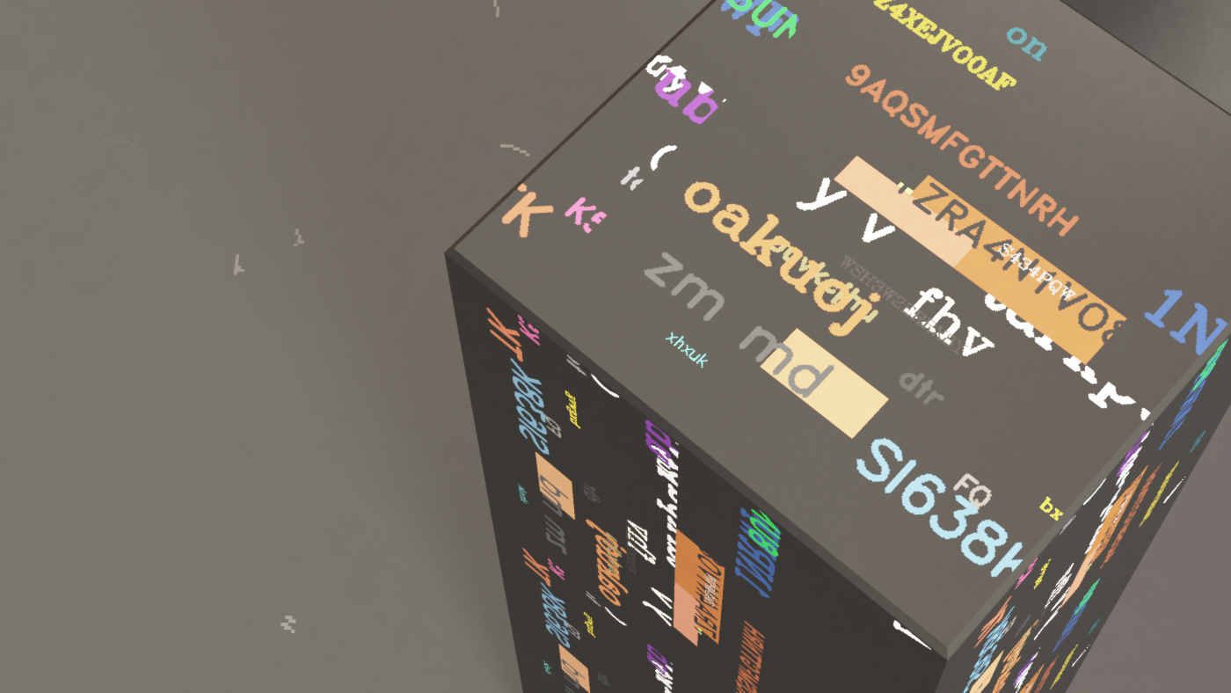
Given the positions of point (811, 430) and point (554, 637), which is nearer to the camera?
point (811, 430)

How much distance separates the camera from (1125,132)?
241 mm

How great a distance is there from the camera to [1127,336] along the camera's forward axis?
0.753 ft

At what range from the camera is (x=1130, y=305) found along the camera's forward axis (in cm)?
23.1

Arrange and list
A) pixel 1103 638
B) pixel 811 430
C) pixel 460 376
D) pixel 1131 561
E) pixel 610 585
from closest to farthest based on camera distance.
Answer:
pixel 811 430
pixel 610 585
pixel 1131 561
pixel 1103 638
pixel 460 376

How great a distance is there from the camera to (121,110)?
1.577 ft

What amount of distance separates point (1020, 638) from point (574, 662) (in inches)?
3.66

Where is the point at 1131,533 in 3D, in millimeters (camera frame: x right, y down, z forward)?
(70, 25, 292)

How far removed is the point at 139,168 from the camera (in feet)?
1.555

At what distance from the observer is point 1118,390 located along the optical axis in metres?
0.227

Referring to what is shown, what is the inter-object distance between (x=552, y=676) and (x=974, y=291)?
0.472 feet

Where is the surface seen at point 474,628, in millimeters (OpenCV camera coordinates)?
(-28, 56, 426)

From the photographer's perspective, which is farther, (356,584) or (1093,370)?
(356,584)

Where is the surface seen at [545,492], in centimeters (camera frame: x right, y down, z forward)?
(-0.9, 1.9, 27.6)

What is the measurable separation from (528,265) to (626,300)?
0.038ft

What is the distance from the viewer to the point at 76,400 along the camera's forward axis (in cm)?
44.9

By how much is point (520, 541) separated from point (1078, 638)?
9.6 cm

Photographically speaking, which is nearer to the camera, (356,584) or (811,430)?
(811,430)

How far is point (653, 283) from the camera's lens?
233 millimetres

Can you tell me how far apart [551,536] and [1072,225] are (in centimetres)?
8.9

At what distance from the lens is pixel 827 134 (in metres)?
0.241

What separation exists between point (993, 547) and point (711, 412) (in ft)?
0.106

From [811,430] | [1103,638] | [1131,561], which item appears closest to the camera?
[811,430]
